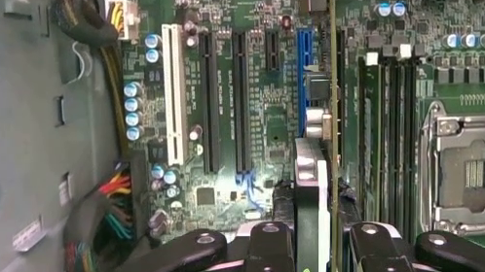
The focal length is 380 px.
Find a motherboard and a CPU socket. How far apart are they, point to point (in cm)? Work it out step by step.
Motherboard: at (452, 52), depth: about 25.3 cm
CPU socket: at (475, 154), depth: about 25.9 cm
Gap in the image plane: about 7.1 cm
Depth gap = 25.9 - 25.3 = 0.6 cm
Straight-line distance = sqrt(gap in the image plane^2 + depth gap^2) = sqrt(7.1^2 + 0.6^2) = 7.1 cm
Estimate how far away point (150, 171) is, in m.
0.244
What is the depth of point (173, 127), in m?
0.235
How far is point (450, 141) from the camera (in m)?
0.254
